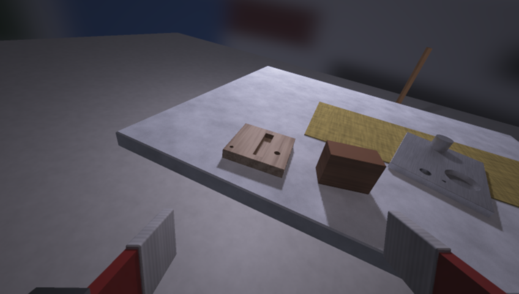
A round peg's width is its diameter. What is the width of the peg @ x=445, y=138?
31 mm.

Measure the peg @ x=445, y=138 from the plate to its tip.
24 mm.

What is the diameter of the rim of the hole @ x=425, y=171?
18 mm.

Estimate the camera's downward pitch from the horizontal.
33°.

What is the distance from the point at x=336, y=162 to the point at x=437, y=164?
243 mm.

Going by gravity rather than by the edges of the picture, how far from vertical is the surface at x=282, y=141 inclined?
90°.

